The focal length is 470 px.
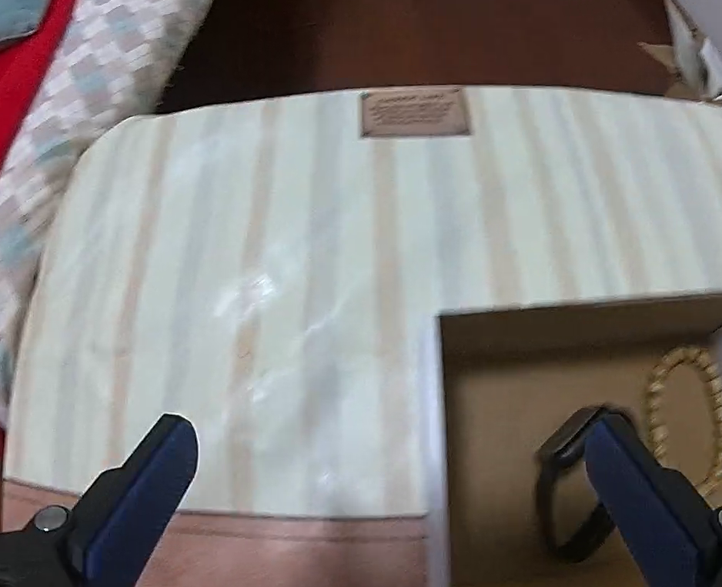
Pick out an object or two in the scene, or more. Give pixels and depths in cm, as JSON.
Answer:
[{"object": "box", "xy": [436, 451], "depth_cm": 15.9}]

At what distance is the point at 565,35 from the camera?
983 millimetres

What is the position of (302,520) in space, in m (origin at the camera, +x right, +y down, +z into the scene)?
(-0.031, 0.115, 0.219)

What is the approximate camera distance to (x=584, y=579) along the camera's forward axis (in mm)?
172

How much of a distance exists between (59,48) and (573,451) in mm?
566

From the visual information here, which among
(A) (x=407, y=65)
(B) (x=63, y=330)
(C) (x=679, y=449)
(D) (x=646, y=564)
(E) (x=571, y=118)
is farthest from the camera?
(A) (x=407, y=65)

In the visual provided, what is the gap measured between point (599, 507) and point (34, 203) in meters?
0.427

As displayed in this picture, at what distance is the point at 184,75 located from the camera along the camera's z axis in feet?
3.414

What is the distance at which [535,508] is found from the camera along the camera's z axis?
8.17 inches

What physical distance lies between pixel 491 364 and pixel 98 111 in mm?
389

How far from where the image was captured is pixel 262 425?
0.240 m

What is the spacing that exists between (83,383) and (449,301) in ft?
0.761

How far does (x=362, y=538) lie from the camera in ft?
0.699

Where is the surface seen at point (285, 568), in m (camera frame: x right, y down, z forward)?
(-0.040, 0.140, 0.210)

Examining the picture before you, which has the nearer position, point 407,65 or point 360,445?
point 360,445

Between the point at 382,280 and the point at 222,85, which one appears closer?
the point at 382,280

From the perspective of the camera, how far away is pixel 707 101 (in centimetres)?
58.7

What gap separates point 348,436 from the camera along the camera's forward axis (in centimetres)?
23.4
